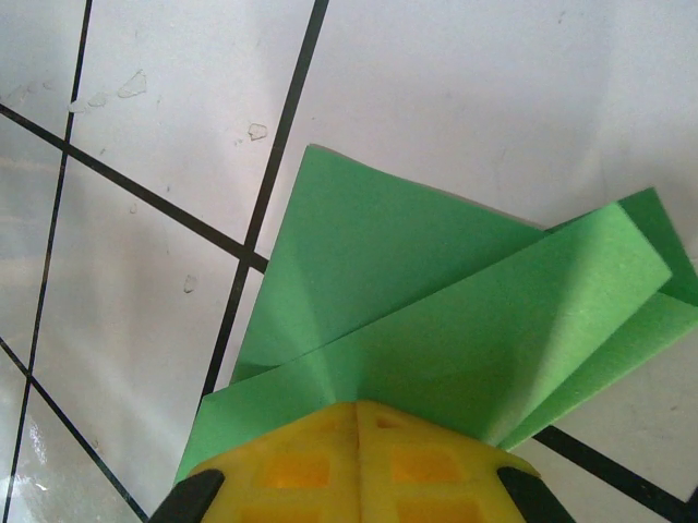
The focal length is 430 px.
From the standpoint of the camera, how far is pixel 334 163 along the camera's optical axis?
9.4cm

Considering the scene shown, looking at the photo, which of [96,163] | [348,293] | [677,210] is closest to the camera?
[677,210]

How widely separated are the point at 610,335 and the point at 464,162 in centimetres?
3.8

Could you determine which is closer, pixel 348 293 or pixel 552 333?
pixel 552 333

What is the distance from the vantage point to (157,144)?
5.06 inches

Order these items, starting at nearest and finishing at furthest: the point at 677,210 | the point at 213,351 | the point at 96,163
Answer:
the point at 677,210 < the point at 213,351 < the point at 96,163

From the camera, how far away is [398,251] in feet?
0.278

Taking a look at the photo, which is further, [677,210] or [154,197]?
[154,197]

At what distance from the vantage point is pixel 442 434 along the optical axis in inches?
2.89

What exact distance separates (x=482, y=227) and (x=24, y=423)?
0.215m

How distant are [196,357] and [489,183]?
0.093 meters

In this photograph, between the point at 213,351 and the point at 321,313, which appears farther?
the point at 213,351

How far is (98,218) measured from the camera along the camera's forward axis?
5.83 inches

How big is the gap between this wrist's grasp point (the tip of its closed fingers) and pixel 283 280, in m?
0.037

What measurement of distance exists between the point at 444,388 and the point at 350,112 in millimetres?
60

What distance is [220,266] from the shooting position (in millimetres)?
116

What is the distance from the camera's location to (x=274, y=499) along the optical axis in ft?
0.191

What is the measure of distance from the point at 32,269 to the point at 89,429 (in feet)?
0.234

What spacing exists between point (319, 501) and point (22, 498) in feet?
0.692

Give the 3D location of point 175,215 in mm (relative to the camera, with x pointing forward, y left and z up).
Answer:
(126, 51, 15)

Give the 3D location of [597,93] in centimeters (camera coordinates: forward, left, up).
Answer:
(6.8, -4.0, 2.8)

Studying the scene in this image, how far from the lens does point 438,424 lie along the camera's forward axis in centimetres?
8.0

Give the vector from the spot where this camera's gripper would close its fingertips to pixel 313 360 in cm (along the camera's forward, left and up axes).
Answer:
(0.1, 1.0, 1.4)

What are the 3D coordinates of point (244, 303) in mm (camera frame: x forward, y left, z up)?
(112, 27, -10)

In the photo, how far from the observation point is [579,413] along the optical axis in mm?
72

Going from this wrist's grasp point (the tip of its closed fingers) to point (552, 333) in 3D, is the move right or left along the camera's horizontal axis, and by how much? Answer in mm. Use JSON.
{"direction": "right", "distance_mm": 30}

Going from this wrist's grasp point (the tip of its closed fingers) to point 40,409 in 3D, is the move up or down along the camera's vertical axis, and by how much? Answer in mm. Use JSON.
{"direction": "down", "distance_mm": 26}
